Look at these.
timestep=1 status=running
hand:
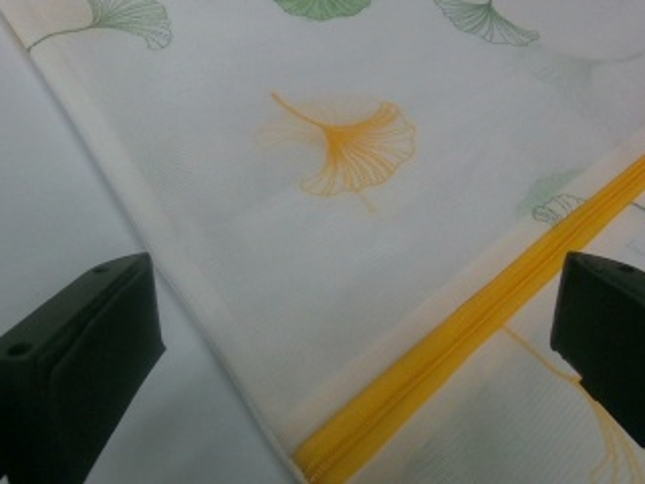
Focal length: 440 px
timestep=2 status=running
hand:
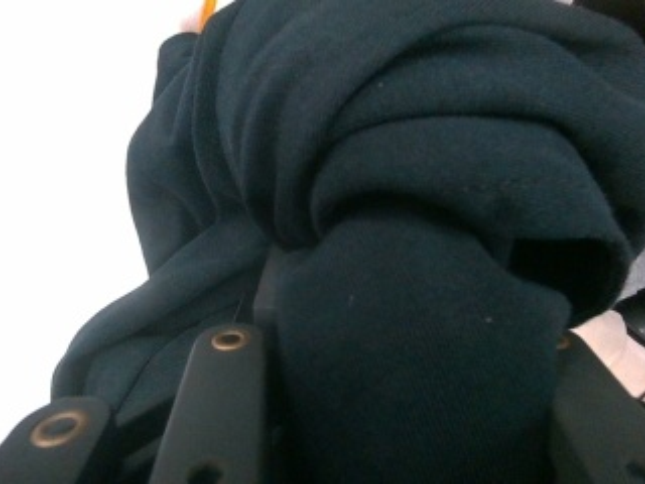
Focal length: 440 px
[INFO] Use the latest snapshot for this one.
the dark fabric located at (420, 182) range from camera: 6.5 centimetres
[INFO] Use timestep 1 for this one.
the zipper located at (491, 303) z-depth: 14.8 centimetres
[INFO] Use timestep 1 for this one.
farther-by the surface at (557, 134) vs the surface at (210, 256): 5.2 centimetres
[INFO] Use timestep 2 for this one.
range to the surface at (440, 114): 6.8 centimetres
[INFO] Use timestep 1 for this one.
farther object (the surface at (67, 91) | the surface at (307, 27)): the surface at (307, 27)
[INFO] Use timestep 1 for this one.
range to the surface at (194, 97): 17.5 centimetres
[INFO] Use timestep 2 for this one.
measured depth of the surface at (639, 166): 7.1 centimetres
